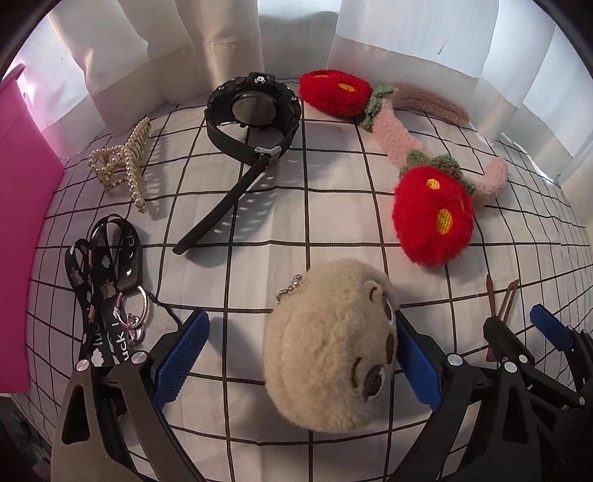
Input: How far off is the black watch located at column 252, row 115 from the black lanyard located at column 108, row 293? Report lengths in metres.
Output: 0.165
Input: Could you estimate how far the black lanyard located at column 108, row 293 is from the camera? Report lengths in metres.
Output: 0.113
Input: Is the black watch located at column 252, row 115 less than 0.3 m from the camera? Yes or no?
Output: yes
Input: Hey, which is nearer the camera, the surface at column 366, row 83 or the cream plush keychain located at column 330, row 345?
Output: cream plush keychain located at column 330, row 345
